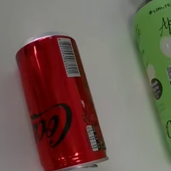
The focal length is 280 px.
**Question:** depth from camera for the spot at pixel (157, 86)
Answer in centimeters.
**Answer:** 28.1 cm

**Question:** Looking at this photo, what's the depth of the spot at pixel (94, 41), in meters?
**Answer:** 0.300 m

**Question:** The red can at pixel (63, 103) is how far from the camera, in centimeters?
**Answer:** 20.0 cm

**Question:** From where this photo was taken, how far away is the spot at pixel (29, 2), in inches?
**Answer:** 11.1 in

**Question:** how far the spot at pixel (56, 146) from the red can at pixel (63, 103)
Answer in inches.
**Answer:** 1.2 in

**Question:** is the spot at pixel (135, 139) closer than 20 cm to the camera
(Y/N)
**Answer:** N

